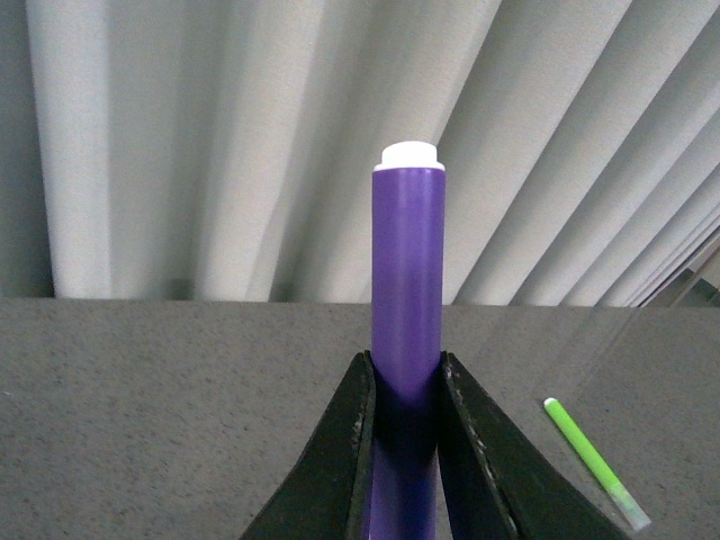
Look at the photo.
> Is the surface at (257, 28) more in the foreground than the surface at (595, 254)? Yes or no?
Yes.
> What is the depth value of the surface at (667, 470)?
46.5 cm.
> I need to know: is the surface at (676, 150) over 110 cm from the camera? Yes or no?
No.
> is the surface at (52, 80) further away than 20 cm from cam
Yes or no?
Yes.
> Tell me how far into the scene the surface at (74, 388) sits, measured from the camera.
33.0 cm.
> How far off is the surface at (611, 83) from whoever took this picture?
43.3 cm.
